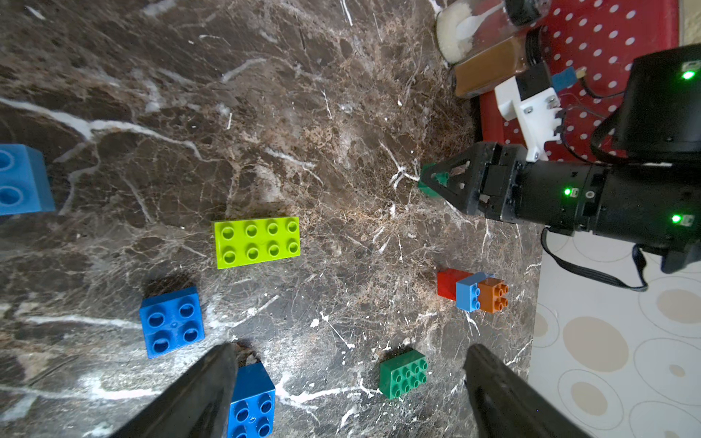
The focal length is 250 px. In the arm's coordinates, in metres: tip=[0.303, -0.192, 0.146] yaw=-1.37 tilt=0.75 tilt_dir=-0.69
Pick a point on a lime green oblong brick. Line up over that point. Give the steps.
Lime green oblong brick: pixel (257, 241)
Going straight down, the gripper lands at: (250, 279)
Offset right in the image: about -0.001 m
Offset up in the image: about 0.032 m
Image right, in the arm's axes = (cos(yaw), sin(yaw)) = (cos(-1.37), sin(-1.37)) = (0.199, -0.980)
Image up, in the arm's axes = (-sin(yaw), cos(yaw)) = (0.980, 0.199)
Move = offset right * image right + offset up * image up = -0.001 * (0.199, -0.980) + 0.032 * (0.980, 0.199) = (0.031, 0.007) m
Goal = tip + move = (0.303, -0.192) + (0.031, 0.007) = (0.334, -0.185) m
Length of the move = sqrt(0.031^2 + 0.007^2) = 0.032 m
Lined up before the move (within 0.02 m)? 0.032 >= 0.02, so no
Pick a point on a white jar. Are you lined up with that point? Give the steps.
White jar: pixel (455, 34)
Going straight down, the gripper lands at: (250, 279)
Offset right in the image: about 0.253 m
Offset up in the image: about 0.271 m
Image right, in the arm's axes = (cos(yaw), sin(yaw)) = (cos(-1.37), sin(-1.37)) = (0.199, -0.980)
Image up, in the arm's axes = (-sin(yaw), cos(yaw)) = (0.980, 0.199)
Move = offset right * image right + offset up * image up = 0.253 * (0.199, -0.980) + 0.271 * (0.980, 0.199) = (0.316, -0.194) m
Goal = tip + move = (0.303, -0.192) + (0.316, -0.194) = (0.619, -0.386) m
Length of the move = sqrt(0.316^2 + (-0.194)^2) = 0.371 m
Lined up (within 0.02 m)? 0.371 >= 0.02, so no
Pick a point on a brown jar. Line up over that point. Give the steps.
Brown jar: pixel (489, 68)
Going straight down, the gripper lands at: (250, 279)
Offset right in the image: about 0.284 m
Offset up in the image: about 0.227 m
Image right, in the arm's axes = (cos(yaw), sin(yaw)) = (cos(-1.37), sin(-1.37)) = (0.199, -0.980)
Image up, in the arm's axes = (-sin(yaw), cos(yaw)) = (0.980, 0.199)
Move = offset right * image right + offset up * image up = 0.284 * (0.199, -0.980) + 0.227 * (0.980, 0.199) = (0.279, -0.233) m
Goal = tip + move = (0.303, -0.192) + (0.279, -0.233) = (0.582, -0.425) m
Length of the move = sqrt(0.279^2 + (-0.233)^2) = 0.363 m
Lined up before the move (within 0.02 m)? 0.363 >= 0.02, so no
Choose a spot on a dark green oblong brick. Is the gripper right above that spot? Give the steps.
Dark green oblong brick: pixel (402, 374)
Going straight down, the gripper lands at: (250, 279)
Offset right in the image: about 0.168 m
Offset up in the image: about -0.128 m
Image right, in the arm's axes = (cos(yaw), sin(yaw)) = (cos(-1.37), sin(-1.37)) = (0.199, -0.980)
Image up, in the arm's axes = (-sin(yaw), cos(yaw)) = (0.980, 0.199)
Move = offset right * image right + offset up * image up = 0.168 * (0.199, -0.980) + (-0.128) * (0.980, 0.199) = (-0.092, -0.190) m
Goal = tip + move = (0.303, -0.192) + (-0.092, -0.190) = (0.211, -0.382) m
Length of the move = sqrt((-0.092)^2 + (-0.190)^2) = 0.211 m
Lined up (within 0.02 m)? 0.211 >= 0.02, so no
